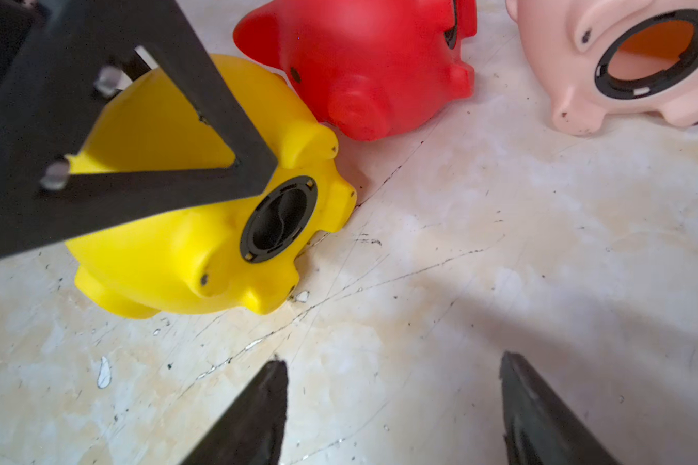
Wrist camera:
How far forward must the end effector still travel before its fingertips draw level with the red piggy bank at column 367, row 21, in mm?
Approx. 107 millimetres
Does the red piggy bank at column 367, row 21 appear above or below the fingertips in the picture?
Above
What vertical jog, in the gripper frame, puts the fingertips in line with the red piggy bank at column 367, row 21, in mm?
81 millimetres up
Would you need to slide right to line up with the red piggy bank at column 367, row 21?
No
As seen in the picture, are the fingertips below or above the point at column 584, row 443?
Above
